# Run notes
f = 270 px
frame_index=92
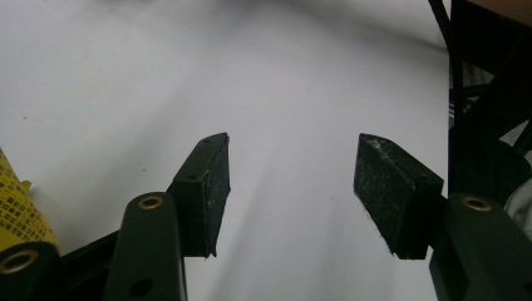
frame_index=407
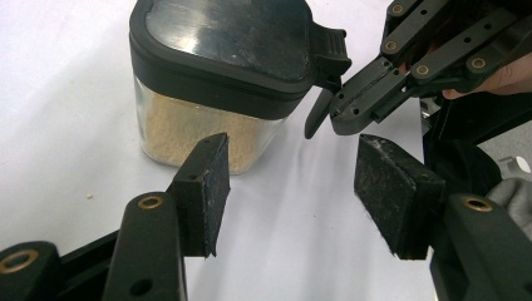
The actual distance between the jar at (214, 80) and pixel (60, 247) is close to 11cm.
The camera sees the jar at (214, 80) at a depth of 10cm.
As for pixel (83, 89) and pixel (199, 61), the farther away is pixel (83, 89).
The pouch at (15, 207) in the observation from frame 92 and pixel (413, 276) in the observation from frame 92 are 22cm apart.
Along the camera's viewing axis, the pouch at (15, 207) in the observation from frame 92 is 9cm out.
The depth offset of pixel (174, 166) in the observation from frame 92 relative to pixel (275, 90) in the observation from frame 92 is -5cm.
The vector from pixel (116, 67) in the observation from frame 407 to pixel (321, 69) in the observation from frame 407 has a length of 14cm.
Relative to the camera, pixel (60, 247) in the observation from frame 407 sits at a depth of 13cm.
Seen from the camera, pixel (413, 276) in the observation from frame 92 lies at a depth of 19cm.
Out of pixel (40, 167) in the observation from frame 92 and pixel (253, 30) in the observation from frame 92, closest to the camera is pixel (40, 167) in the observation from frame 92.
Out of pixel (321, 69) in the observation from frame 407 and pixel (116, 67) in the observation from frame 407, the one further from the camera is pixel (116, 67) in the observation from frame 407.
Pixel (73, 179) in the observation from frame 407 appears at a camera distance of 15cm.
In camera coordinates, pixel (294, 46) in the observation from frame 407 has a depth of 12cm.
